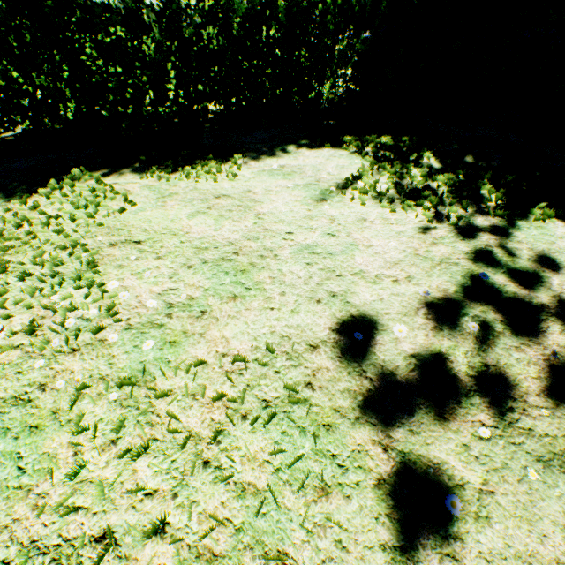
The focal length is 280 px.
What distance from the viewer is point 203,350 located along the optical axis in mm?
2104

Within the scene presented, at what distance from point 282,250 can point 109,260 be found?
66.9 inches

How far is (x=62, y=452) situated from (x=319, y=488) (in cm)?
148

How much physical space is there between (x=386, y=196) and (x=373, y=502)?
3.31 meters

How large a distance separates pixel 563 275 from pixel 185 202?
13.3 feet

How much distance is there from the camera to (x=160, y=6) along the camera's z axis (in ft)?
15.3

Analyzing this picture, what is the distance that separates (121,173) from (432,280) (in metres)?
4.44

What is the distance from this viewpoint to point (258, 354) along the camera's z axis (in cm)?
207

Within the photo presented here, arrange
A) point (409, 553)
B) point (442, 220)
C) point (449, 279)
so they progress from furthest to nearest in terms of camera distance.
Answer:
point (442, 220) > point (449, 279) > point (409, 553)

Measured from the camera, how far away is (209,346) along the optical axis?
6.97 ft

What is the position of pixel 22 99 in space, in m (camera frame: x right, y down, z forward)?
(-4.46, -3.15, 4.85)

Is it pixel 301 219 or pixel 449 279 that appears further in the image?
pixel 301 219

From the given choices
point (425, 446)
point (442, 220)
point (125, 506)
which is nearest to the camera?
point (125, 506)

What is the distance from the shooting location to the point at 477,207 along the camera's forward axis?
11.5 ft

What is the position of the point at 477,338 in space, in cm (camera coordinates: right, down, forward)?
(144, 42, 209)

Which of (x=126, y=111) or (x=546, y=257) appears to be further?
(x=126, y=111)

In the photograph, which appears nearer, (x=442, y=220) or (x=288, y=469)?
(x=288, y=469)

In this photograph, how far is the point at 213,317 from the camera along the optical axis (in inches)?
91.0

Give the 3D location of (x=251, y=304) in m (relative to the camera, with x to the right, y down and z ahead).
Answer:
(-0.27, 0.18, 2.39)

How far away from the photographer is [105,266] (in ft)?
8.84

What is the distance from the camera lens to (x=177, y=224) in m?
3.22

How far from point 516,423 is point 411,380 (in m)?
0.59

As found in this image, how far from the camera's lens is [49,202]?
3619 millimetres
